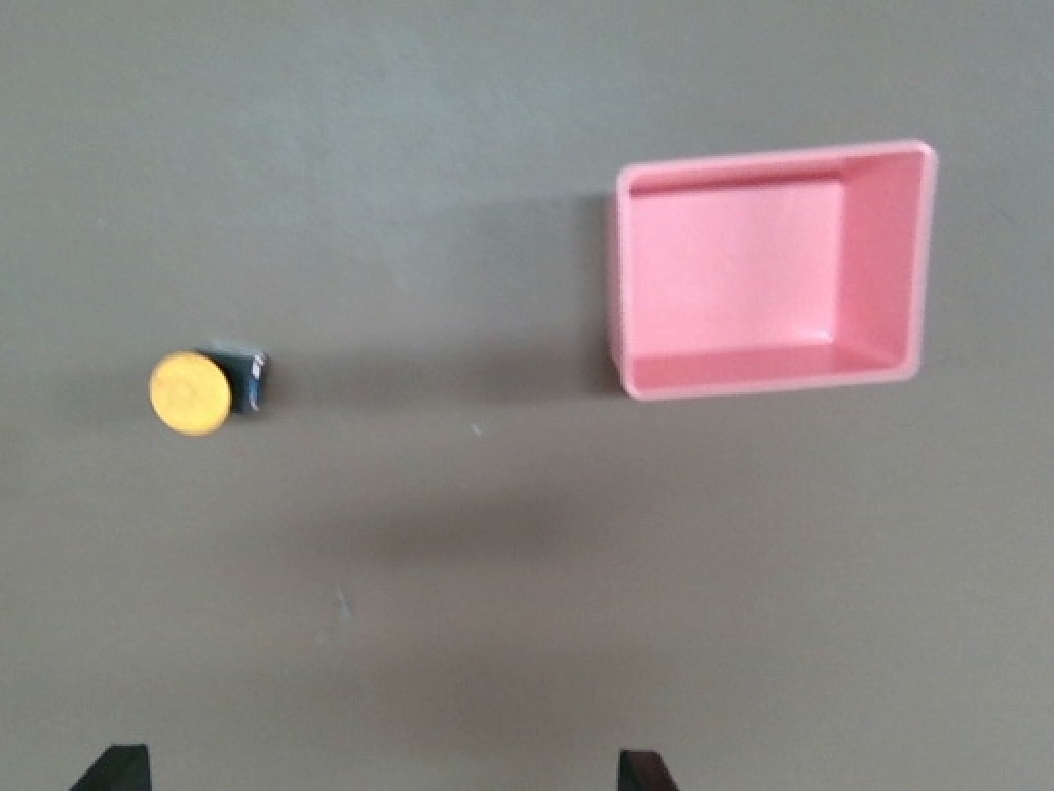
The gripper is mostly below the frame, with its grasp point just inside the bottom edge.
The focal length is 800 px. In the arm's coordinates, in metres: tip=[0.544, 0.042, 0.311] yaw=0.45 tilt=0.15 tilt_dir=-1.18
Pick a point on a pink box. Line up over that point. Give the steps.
Pink box: at (771, 272)
Going straight down, the gripper lands at: (425, 442)
Offset right in the image ≈ 0.195 m
Offset up in the image ≈ 0.096 m
Image right, in the arm's axes = (cos(yaw), sin(yaw)) = (cos(0.45), sin(0.45)) = (0.900, 0.435)
Image up, in the arm's axes = (-sin(yaw), cos(yaw)) = (-0.435, 0.900)
Move = offset right × image right + offset up × image up = 0.195 × (0.900, 0.435) + 0.096 × (-0.435, 0.900) = (0.134, 0.171) m
Goal = tip + move = (0.544, 0.042) + (0.134, 0.171) = (0.678, 0.213) m
Length of the move = √(0.134² + 0.171²) = 0.217 m
Lined up already (within 0.02 m)? 0.217 ≥ 0.02, so no
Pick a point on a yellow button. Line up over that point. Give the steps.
Yellow button: at (190, 387)
Going straight down, the gripper lands at: (425, 442)
Offset right in the image ≈ -0.110 m
Offset up in the image ≈ 0.046 m
Image right, in the arm's axes = (cos(yaw), sin(yaw)) = (cos(0.45), sin(0.45)) = (0.900, 0.435)
Image up, in the arm's axes = (-sin(yaw), cos(yaw)) = (-0.435, 0.900)
Move = offset right × image right + offset up × image up = -0.110 × (0.900, 0.435) + 0.046 × (-0.435, 0.900) = (-0.119, -0.006) m
Goal = tip + move = (0.544, 0.042) + (-0.119, -0.006) = (0.425, 0.036) m
Length of the move = √((-0.119)² + (-0.006)²) = 0.119 m
Lined up already (within 0.02 m)? 0.119 ≥ 0.02, so no
